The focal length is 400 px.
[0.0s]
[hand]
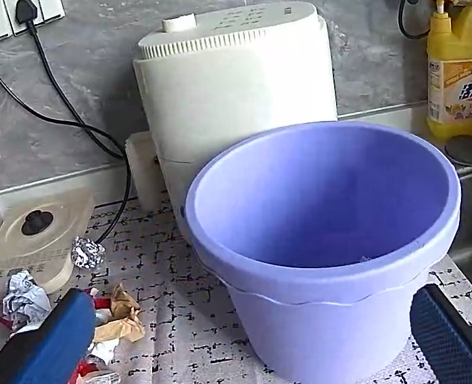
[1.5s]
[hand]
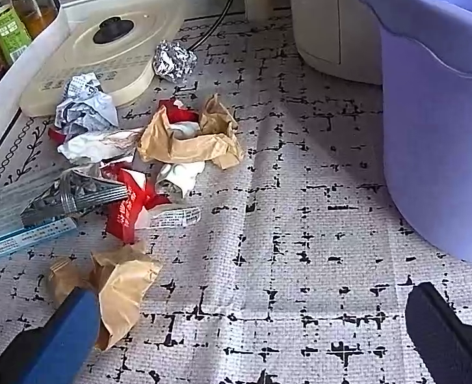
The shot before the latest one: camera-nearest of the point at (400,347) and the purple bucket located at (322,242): point at (400,347)
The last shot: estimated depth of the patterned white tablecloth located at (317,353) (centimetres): 21
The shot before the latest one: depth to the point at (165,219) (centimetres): 57
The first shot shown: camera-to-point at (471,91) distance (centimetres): 53
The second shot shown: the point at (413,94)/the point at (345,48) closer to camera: point at (413,94)
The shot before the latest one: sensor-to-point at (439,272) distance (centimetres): 39
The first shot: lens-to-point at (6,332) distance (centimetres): 42
